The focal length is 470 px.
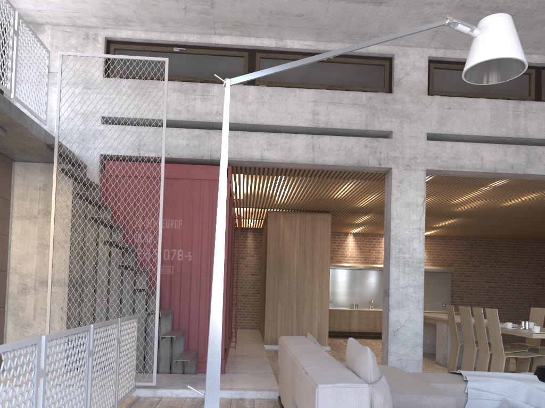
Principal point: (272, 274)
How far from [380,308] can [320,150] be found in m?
8.50

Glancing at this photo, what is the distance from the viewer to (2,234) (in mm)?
6399

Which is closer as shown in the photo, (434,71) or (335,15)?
(335,15)

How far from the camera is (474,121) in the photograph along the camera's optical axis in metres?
7.13

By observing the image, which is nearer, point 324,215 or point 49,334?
point 49,334

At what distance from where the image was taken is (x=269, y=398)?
5.78m

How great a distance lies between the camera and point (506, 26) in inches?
132

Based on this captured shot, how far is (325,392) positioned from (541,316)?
22.6ft

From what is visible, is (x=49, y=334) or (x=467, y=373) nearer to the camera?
(x=49, y=334)

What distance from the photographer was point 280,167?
23.7 feet

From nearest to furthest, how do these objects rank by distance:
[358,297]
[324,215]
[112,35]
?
[112,35] → [324,215] → [358,297]

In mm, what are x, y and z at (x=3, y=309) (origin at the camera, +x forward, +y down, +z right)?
(6480, 490, -3736)

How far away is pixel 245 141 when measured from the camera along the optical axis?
22.7 ft

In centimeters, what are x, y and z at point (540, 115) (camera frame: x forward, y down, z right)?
(719, -245, 413)

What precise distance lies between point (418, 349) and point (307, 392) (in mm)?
4311

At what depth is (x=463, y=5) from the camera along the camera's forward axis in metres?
6.05

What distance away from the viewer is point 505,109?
23.5 feet

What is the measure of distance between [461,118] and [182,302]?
5.06 metres

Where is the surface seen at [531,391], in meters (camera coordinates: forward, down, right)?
(4.81, 1.21, 2.67)

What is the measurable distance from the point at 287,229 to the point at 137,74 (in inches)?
195

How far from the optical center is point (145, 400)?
554 cm

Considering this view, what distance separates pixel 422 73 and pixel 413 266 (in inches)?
116

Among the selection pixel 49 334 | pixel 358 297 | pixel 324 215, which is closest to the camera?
pixel 49 334
